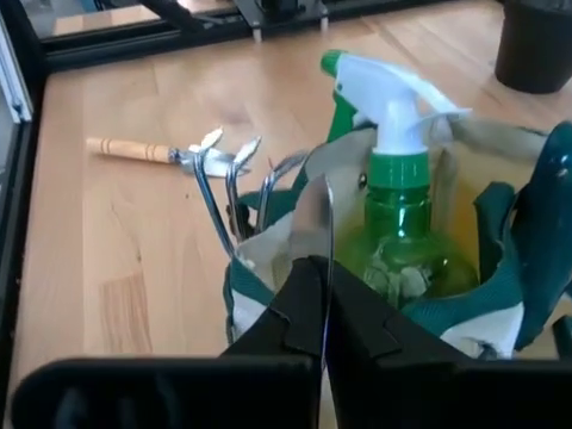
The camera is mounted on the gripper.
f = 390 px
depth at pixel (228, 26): 56.5 centimeters
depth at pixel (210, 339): 27.8 centimeters
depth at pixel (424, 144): 16.8 centimeters
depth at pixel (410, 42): 55.7 centimeters
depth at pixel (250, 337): 6.4 centimeters
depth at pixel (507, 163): 15.7 centimeters
